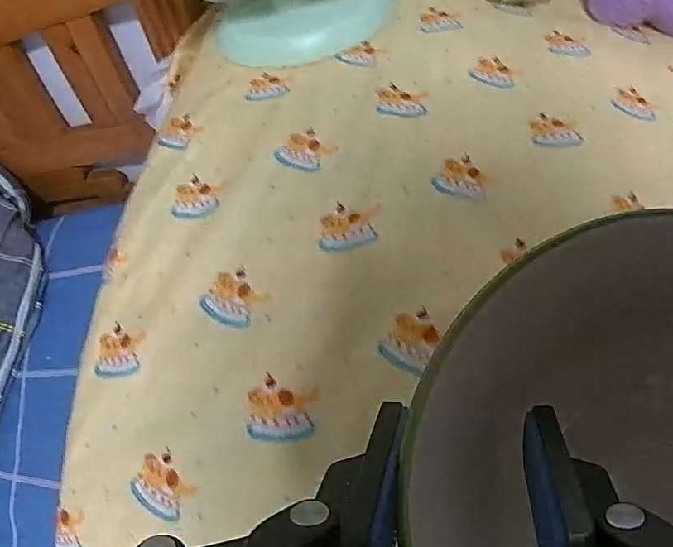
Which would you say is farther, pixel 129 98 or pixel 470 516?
pixel 129 98

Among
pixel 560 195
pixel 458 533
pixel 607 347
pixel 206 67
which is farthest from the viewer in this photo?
pixel 206 67

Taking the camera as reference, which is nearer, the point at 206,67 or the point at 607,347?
the point at 607,347

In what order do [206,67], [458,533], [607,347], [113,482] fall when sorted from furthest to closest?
[206,67] → [113,482] → [607,347] → [458,533]

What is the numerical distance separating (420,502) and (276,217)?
25.2 centimetres

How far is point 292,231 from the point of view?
31.8 centimetres

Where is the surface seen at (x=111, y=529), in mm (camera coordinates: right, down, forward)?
(-136, 138, 243)

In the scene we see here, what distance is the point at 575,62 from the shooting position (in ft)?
1.187

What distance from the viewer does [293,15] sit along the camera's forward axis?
1.352 ft

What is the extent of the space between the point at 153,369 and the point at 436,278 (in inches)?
6.90

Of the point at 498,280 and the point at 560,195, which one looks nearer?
the point at 498,280

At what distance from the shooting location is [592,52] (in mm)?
366

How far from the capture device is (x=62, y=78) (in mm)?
624

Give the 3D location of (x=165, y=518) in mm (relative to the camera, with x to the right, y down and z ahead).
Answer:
(-100, 127, 243)

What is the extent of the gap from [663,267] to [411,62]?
12.81 inches

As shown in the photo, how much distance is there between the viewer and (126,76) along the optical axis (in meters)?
0.625

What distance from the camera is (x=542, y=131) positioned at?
327 millimetres

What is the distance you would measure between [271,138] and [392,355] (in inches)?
7.35

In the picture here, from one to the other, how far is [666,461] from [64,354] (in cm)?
72.8

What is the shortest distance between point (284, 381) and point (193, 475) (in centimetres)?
7.3

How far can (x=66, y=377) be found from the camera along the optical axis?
63.4 cm

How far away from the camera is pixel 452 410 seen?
0.344 feet

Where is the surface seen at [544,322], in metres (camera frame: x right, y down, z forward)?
(0.049, 0.012, 0.114)
